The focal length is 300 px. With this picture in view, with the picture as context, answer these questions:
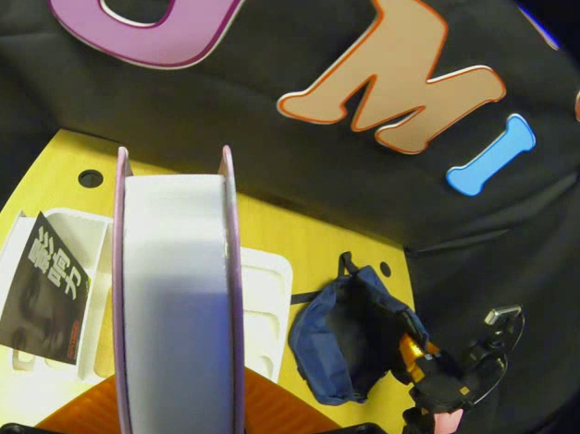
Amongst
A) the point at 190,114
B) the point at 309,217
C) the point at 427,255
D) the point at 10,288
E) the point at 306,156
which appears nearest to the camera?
the point at 10,288

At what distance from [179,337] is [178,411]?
28mm

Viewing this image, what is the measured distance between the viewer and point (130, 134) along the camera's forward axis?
19.88 inches

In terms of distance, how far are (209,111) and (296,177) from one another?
261 mm

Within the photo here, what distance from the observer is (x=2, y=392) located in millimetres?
207

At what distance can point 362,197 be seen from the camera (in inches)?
28.04

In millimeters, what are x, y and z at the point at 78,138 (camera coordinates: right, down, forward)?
(-489, -237, 559)

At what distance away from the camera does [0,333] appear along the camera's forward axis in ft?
0.46

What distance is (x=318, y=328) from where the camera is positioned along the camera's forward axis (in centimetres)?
61.8

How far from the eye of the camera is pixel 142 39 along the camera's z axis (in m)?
0.27

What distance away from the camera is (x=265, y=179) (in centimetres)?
65.0

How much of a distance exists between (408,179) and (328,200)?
0.21 meters

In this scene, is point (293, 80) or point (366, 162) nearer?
point (293, 80)

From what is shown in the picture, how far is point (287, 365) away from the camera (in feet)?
1.82

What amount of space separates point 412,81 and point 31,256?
544 millimetres

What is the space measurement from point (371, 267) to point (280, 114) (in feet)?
1.80

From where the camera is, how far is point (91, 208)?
491mm

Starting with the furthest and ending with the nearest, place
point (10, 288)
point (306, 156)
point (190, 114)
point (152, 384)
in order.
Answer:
point (306, 156) > point (190, 114) > point (10, 288) > point (152, 384)

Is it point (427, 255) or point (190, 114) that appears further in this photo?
point (427, 255)

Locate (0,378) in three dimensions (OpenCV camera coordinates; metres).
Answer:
(-0.417, 0.287, 0.219)

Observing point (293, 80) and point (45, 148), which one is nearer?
point (293, 80)

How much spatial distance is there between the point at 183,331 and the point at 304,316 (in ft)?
1.88

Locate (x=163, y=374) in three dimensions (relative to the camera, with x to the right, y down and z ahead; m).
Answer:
(-0.034, 0.053, 0.070)
